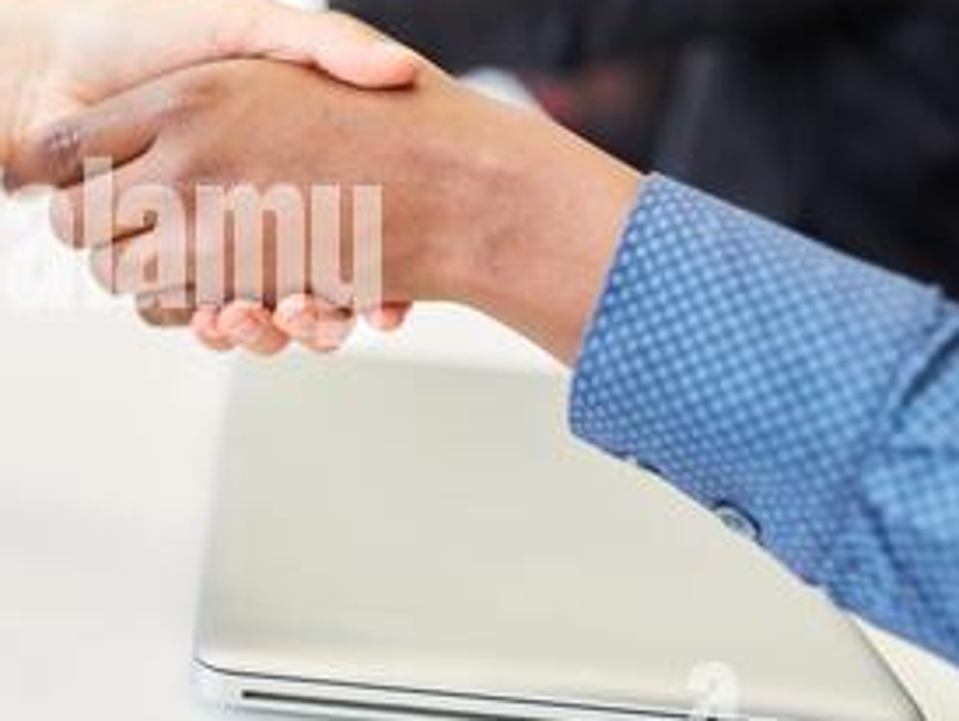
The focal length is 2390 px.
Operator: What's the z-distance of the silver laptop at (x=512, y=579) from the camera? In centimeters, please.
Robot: The silver laptop at (x=512, y=579) sits about 79.3 cm away.
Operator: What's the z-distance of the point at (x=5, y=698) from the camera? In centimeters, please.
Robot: The point at (x=5, y=698) sits about 74.9 cm away.
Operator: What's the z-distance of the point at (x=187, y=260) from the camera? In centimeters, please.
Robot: The point at (x=187, y=260) sits about 88.6 cm away.
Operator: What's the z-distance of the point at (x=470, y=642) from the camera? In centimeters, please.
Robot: The point at (x=470, y=642) sits about 75.3 cm away.
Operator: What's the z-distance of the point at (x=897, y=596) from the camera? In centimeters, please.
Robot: The point at (x=897, y=596) sits about 72.1 cm away.
